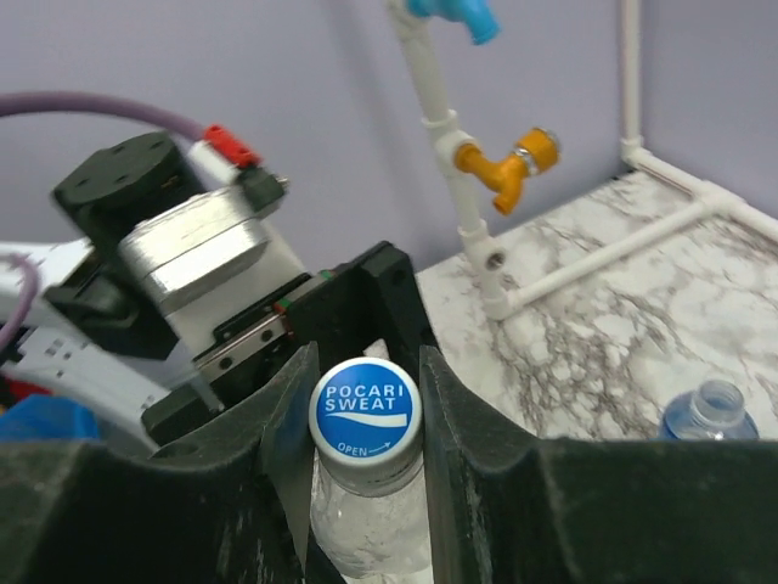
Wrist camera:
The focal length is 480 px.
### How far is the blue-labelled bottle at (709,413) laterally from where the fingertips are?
Probably 22.5 centimetres to the right.

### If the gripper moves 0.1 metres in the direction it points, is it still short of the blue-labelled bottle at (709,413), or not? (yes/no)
No.

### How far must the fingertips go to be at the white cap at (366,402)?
Approximately 3.4 centimetres.

